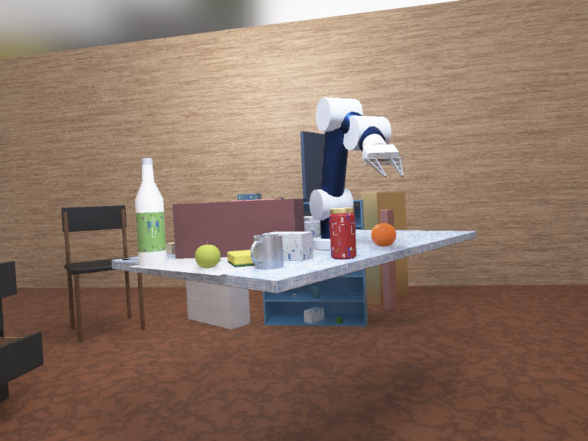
I'm trying to tell which is farther from the camera, the jar at (342, 233) or the point at (217, 331). Answer in JSON.
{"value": "point at (217, 331)"}

What depth would a depth sensor at the camera report for the sponge at (240, 259) (m)? Answer in JSON.
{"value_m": 1.10}

Is the point at (170, 248) less than 0.8 m out from the lens? Answer in JSON.
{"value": false}

camera to the mug at (267, 251) distance pls
[m] Answer in JSON.
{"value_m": 1.04}

Tell me how far into the scene the bottle at (150, 220) sits, measured from the camera. [m] Answer in JSON.
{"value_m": 1.17}

Hey, which is nearer the camera, the point at (242, 260) or the point at (178, 424)? Answer in JSON.
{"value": "point at (242, 260)"}

For this image, is the point at (264, 204) less than 0.7 m away from the camera? Answer in JSON.
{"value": false}

